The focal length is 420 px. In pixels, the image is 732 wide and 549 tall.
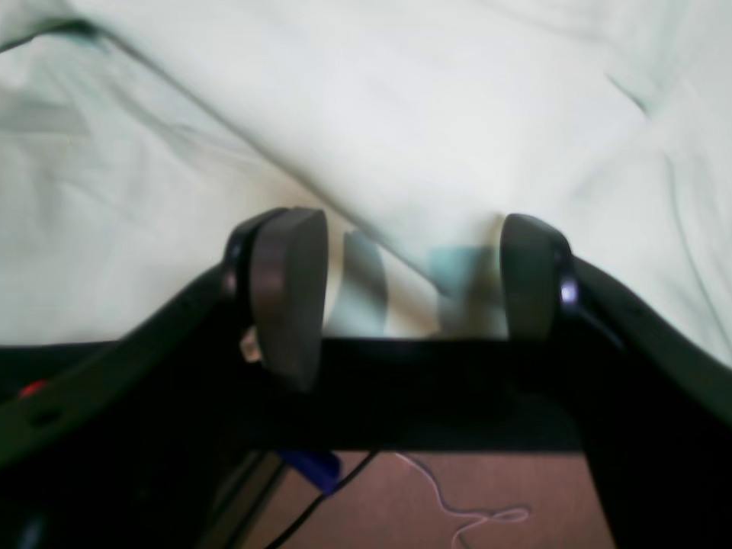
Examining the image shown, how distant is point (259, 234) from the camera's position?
0.091 m

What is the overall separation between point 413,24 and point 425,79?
17mm

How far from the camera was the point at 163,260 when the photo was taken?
0.605ft

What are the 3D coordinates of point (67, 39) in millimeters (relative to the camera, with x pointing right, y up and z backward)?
(-111, 88, -167)

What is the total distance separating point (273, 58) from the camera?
0.481 ft

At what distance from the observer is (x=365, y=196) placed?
15.1 centimetres

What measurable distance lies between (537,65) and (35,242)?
218 millimetres

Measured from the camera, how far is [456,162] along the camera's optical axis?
0.143m

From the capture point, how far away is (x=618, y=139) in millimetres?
129

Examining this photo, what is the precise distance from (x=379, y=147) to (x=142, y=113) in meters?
0.095

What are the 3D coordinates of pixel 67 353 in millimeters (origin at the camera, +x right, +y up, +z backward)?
(-141, -38, -213)

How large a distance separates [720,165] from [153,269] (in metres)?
0.216

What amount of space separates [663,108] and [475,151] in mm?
60

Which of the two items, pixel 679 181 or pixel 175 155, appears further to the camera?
pixel 175 155

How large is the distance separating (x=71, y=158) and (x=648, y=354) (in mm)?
212

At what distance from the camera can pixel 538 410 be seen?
165mm

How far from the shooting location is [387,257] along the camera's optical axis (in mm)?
160

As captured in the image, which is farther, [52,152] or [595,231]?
[52,152]

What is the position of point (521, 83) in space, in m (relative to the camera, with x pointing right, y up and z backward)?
(0.051, 0.062, -0.131)

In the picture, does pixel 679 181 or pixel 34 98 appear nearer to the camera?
pixel 679 181

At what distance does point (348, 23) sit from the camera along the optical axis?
139 mm
